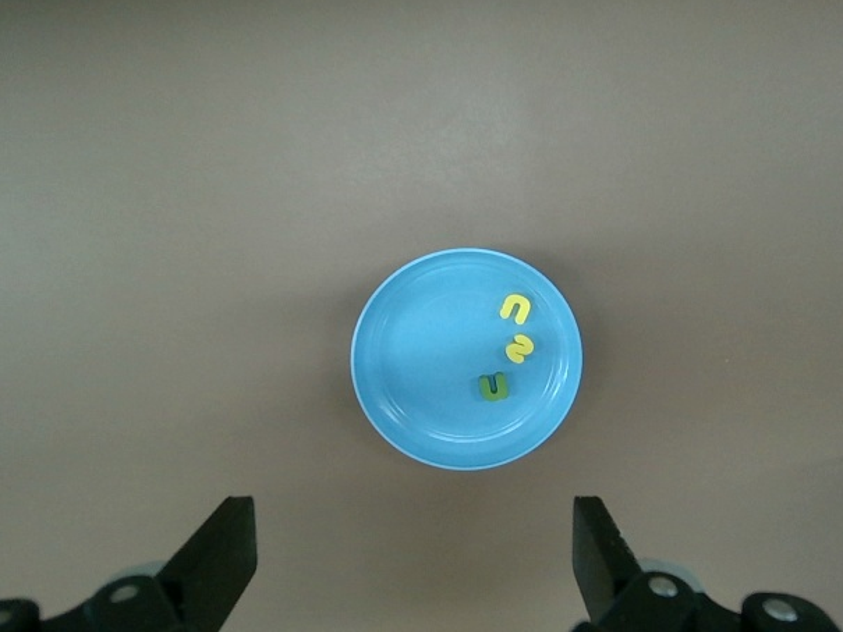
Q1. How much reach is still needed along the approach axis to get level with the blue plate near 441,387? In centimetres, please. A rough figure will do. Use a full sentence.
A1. Ignoring sideways offset, the blue plate near 441,387 is ahead of the fingertips along the tool axis by 32 centimetres.

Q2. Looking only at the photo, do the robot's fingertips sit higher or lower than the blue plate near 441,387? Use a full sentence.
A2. In the photo, the robot's fingertips appear lower than the blue plate near 441,387.

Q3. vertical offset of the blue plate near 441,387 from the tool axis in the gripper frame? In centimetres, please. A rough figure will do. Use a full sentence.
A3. The up/down offset of the blue plate near 441,387 from the tool axis, in gripper coordinates, is 4 centimetres down.

